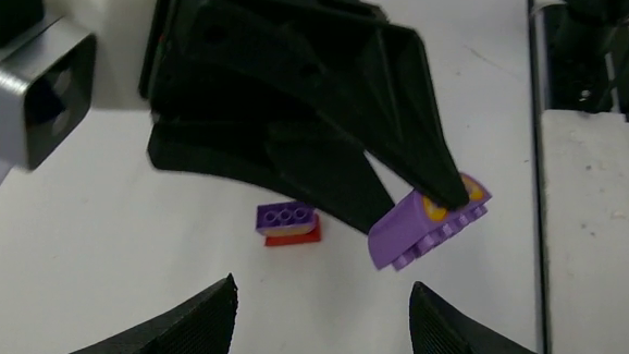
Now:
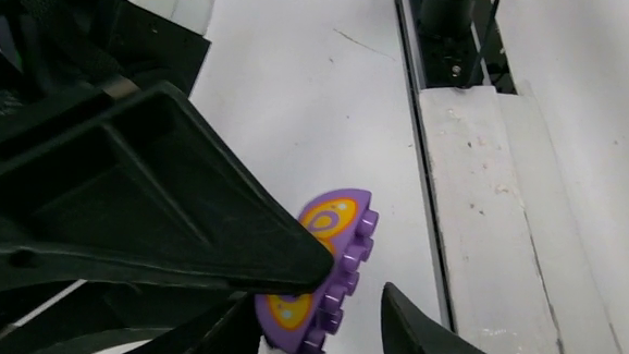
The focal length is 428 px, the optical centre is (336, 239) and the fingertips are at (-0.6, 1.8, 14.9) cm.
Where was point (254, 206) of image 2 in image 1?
[432, 139]
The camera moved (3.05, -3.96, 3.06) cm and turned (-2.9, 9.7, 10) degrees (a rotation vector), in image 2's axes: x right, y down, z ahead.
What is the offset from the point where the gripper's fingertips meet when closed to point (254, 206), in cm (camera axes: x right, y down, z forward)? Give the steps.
In image 1: (432, 139)
Lens distortion: small
Corrected for the turn = (432, 139) rotated by (2.9, -9.7, -10) degrees = (339, 109)
Parallax in y = 109 - 206 = -97 px
Pixels from centre = 109 - 239 = -130 px
Depth = (focal length × move down - pixels from centre × move ahead) / parallax = (428 × (-3.96) - (-130) × 3.06) / (-97) = (-1694.88 - (-397.8)) / (-97) = -1297.08 / (-97) = 13.4 cm
Right of the camera = (x - centre x) × depth / focal length = (254 - 336) × 13.4 / 428 = -2.6 cm
Down from the camera = (y - centre y) × depth / focal length = (206 - 239) × 13.4 / 428 = -1.0 cm
Offset = (right, down, depth) - fingertips = (-2.6, -1.0, 13.4) - (-0.6, 1.8, 14.9) = (-2.0, -2.8, -1.5) cm
Would the fingertips close on that exact spot? no
